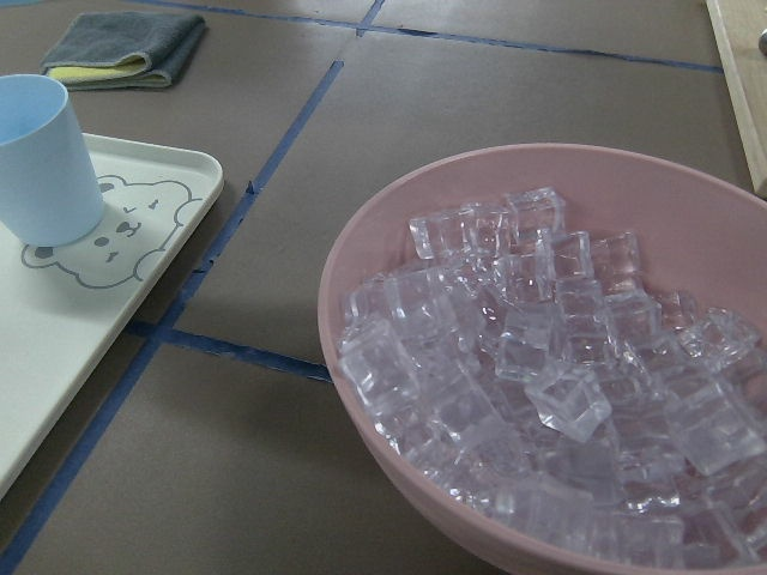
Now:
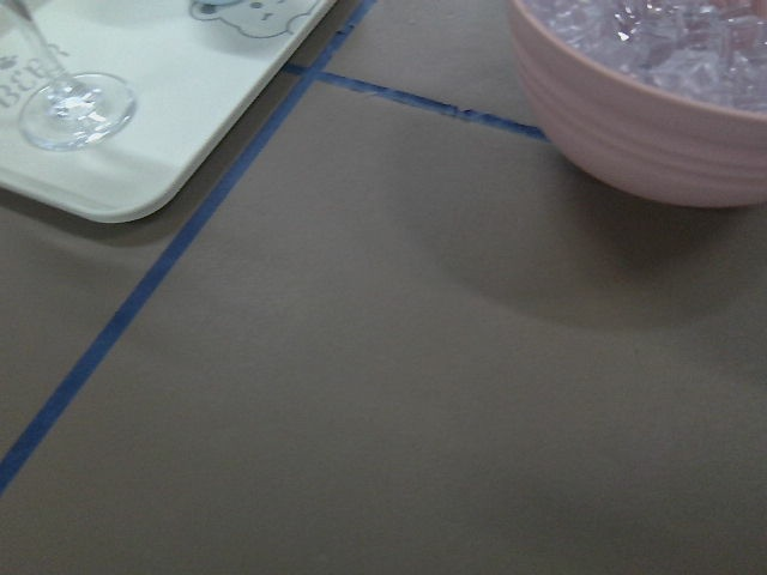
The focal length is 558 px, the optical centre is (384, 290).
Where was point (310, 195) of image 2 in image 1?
[144, 528]
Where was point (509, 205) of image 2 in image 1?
[392, 516]
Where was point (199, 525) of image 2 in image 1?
out of view
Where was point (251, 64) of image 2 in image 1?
[85, 329]
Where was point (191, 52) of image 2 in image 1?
[16, 315]
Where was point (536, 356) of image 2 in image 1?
out of view
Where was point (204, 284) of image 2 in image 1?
out of view
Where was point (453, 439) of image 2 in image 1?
out of view
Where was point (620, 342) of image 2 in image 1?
out of view
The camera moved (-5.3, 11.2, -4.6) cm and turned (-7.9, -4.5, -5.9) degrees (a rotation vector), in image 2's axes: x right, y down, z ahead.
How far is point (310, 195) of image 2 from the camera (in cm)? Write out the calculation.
Same point in image 1: (144, 528)
Lens distortion: small
With the camera's turn undone = (144, 528) rotated by (7.9, 4.5, 5.9) degrees = (186, 415)
Parallax in y = 415 - 195 = 220 px
Pixels from centre = 415 - 290 = 125 px
Depth = (focal length * move down - pixels from centre * move ahead) / parallax = (558 * 11.2 - 125 * (-4.6)) / 220 = (6249.6 - (-575)) / 220 = 6824.6 / 220 = 31.0 cm
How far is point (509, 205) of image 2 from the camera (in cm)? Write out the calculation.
Same point in image 1: (392, 516)
Lens distortion: small
With the camera's turn undone = (392, 516) rotated by (7.9, 4.5, 5.9) degrees = (416, 433)
Parallax in y = 433 - 205 = 228 px
Pixels from centre = 433 - 290 = 143 px
Depth = (focal length * move down - pixels from centre * move ahead) / parallax = (558 * 11.2 - 143 * (-4.6)) / 228 = (6249.6 - (-657.8)) / 228 = 6907.4 / 228 = 30.3 cm
